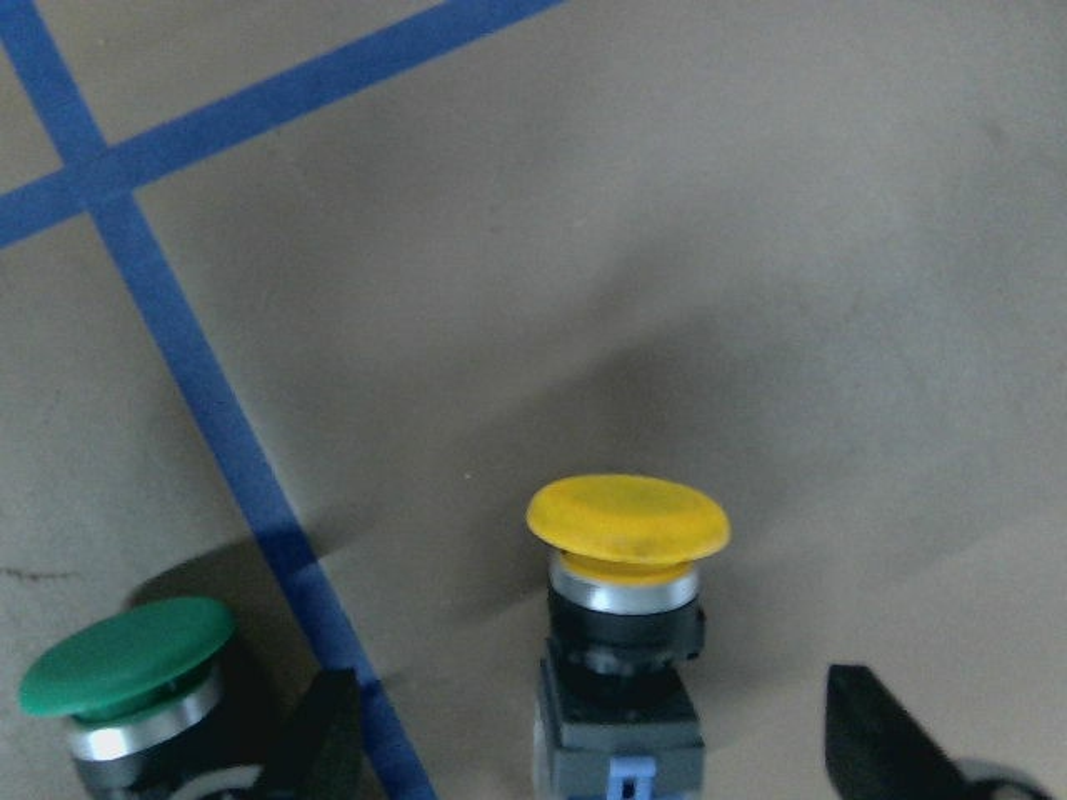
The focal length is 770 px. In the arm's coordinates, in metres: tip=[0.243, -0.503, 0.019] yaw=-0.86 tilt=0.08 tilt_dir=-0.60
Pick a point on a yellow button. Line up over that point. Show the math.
Yellow button: at (654, 524)
Where the gripper would land: (597, 679)
Error right in the picture ≈ 0.009 m
Error up in the picture ≈ 0.036 m
Picture right, in the arm's axes = (cos(yaw), sin(yaw)) = (cos(-0.86), sin(-0.86)) = (0.652, -0.758)
Picture up, in the arm's axes = (-sin(yaw), cos(yaw)) = (0.758, 0.652)
Move = error right * picture right + error up * picture up = 0.009 * (0.652, -0.758) + 0.036 * (0.758, 0.652) = (0.033, 0.017) m
Target = tip + move = (0.243, -0.503) + (0.033, 0.017) = (0.276, -0.486) m
Length of the move = sqrt(0.033^2 + 0.017^2) = 0.037 m
Lined up to begin with (within 0.02 m)? 0.037 >= 0.02, so no
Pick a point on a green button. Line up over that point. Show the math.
Green button: at (135, 659)
Where the gripper would land: (597, 679)
Error right in the picture ≈ -0.088 m
Error up in the picture ≈ 0.011 m
Picture right, in the arm's axes = (cos(yaw), sin(yaw)) = (cos(-0.86), sin(-0.86)) = (0.652, -0.758)
Picture up, in the arm's axes = (-sin(yaw), cos(yaw)) = (0.758, 0.652)
Move = error right * picture right + error up * picture up = -0.088 * (0.652, -0.758) + 0.011 * (0.758, 0.652) = (-0.049, 0.074) m
Target = tip + move = (0.243, -0.503) + (-0.049, 0.074) = (0.194, -0.429) m
Length of the move = sqrt((-0.049)^2 + 0.074^2) = 0.089 m
Lined up to begin with (within 0.02 m)? 0.089 >= 0.02, so no
